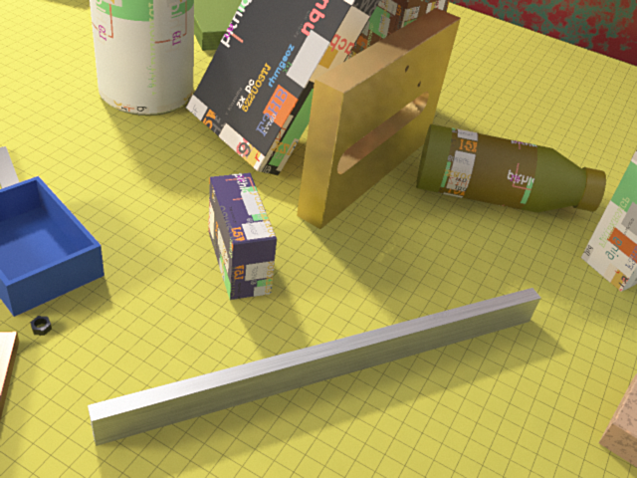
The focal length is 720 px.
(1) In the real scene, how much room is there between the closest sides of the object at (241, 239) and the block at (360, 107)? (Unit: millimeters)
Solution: 37
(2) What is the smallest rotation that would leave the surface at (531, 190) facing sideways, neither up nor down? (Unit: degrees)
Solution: 13
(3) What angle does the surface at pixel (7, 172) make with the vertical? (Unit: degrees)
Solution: 90
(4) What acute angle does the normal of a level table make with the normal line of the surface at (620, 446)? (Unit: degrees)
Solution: 90
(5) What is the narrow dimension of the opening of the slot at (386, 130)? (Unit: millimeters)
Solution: 19
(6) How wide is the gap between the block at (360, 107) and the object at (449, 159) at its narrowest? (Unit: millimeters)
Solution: 10
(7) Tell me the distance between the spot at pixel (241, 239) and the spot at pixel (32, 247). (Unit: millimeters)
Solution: 135
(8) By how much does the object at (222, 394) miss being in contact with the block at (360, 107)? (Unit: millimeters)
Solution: 105
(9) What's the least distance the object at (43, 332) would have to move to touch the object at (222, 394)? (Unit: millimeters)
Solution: 68
